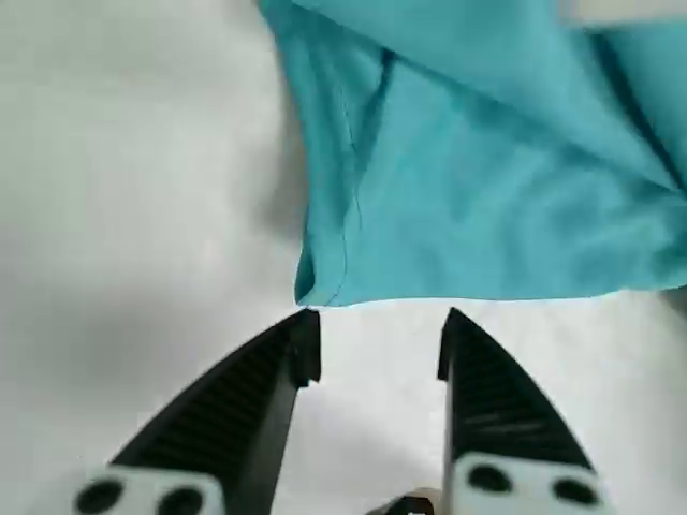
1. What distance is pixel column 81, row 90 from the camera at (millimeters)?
Approx. 188 mm.
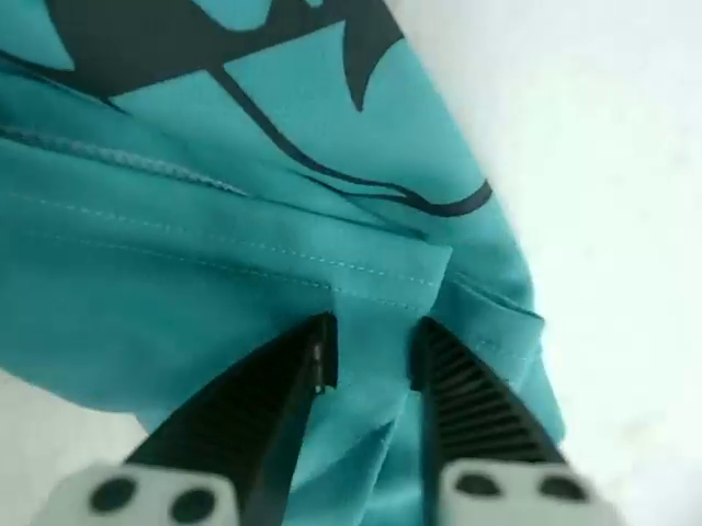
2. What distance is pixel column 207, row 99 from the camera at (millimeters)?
Approx. 110 mm.
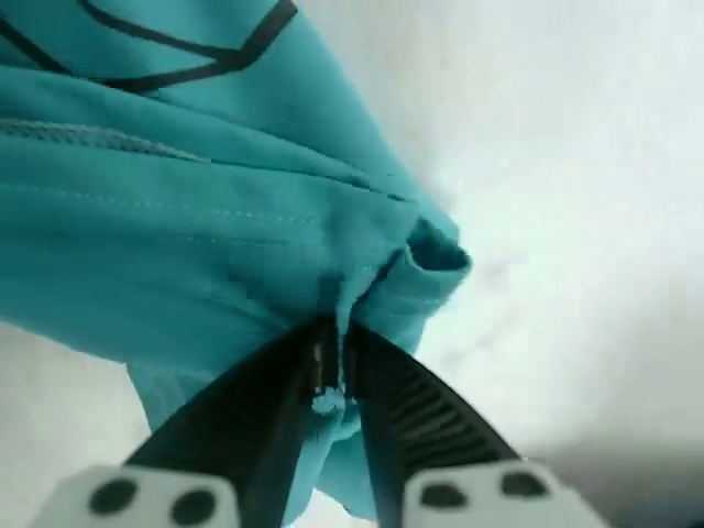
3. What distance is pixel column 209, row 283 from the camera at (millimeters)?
Approx. 137 mm.
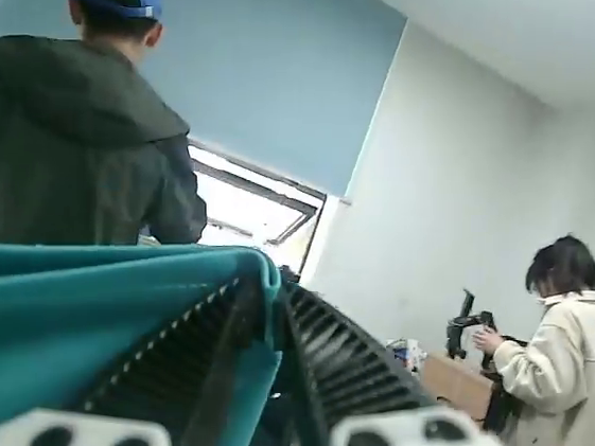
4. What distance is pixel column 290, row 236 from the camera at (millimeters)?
Approx. 2778 mm.
